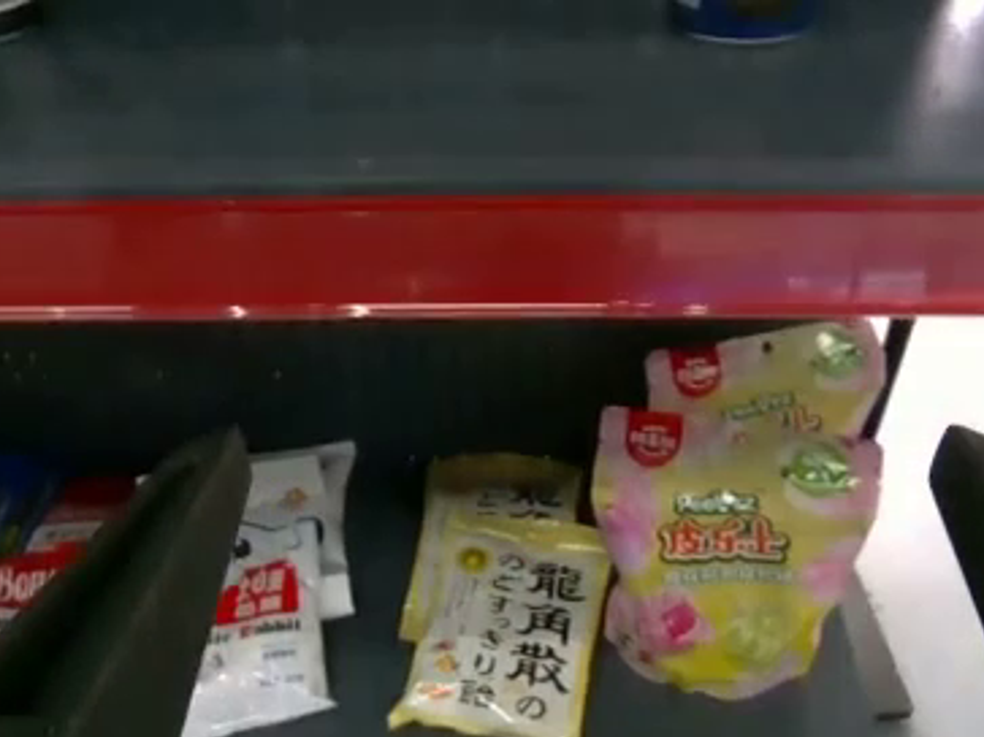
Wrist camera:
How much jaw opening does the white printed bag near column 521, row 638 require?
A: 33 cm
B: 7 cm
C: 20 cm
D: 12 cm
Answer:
D: 12 cm
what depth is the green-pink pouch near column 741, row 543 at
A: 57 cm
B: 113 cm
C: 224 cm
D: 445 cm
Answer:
A: 57 cm
